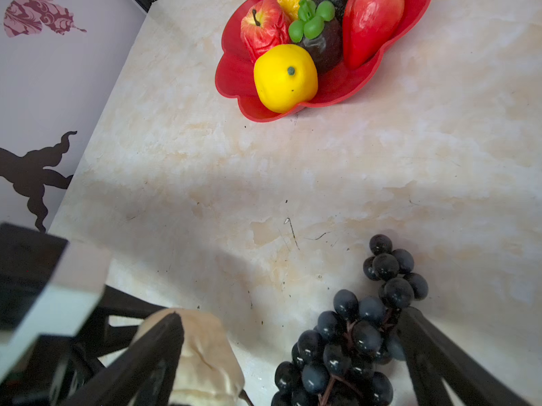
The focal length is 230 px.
Q1. Estimate how far the fruit bowl @ (232, 65) sits to the left or right of the gripper tips. Roughly is fine.
A1. Best guess: 3 inches left.

Q2. Camera distance of the fruit bowl @ (232, 65)? Roughly is fine.
A2. Looks like 12 inches.

Q3. Fingertips: closer than 6 inches to the lemon @ (284, 68)? True or false?
A3. False

